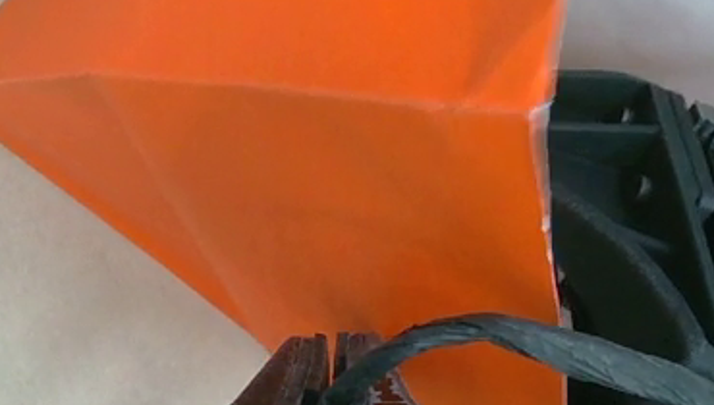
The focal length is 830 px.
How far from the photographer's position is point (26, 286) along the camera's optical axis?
1.073ft

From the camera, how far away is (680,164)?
0.638 ft

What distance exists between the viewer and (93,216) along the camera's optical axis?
34.2cm

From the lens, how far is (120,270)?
0.350m

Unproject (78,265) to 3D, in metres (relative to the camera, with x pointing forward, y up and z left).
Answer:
(0.339, -0.026, 0.113)

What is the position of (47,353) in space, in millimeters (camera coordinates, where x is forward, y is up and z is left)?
(334, -61, 124)

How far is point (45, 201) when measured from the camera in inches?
12.98

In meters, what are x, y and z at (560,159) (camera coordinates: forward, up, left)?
(0.205, 0.011, -0.051)

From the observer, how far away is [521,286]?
127 millimetres

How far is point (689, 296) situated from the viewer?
0.551 feet

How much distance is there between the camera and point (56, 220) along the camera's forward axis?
0.333 m

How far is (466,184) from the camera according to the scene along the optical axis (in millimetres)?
122
